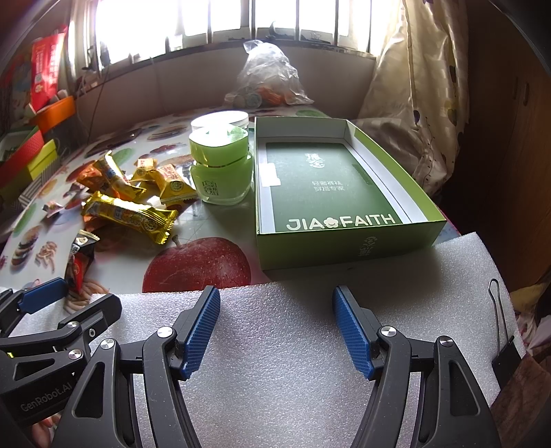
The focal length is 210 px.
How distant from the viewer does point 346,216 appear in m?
0.18

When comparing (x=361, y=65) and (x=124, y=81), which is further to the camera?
(x=361, y=65)

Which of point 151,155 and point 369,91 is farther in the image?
point 369,91

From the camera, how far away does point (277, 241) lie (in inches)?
4.80

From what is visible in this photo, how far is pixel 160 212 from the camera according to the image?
0.553 ft

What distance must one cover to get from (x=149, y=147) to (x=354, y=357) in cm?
42.9

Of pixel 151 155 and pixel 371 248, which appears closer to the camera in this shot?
pixel 371 248

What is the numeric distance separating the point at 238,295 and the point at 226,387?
5.8 cm

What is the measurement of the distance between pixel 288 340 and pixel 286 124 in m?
0.29

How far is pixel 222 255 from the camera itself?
0.509ft

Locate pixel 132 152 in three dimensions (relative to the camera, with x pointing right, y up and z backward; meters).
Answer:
(-0.273, 0.157, -0.320)

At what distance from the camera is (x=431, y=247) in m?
0.15

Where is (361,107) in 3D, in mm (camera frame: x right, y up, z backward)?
(311, 452, -612)

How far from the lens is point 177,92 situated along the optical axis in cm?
51.4

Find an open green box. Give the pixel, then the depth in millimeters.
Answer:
(330, 192), 206 millimeters

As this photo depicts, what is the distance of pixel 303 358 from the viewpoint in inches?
3.87

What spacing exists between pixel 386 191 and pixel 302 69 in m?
0.59

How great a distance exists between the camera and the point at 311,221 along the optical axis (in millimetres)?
177
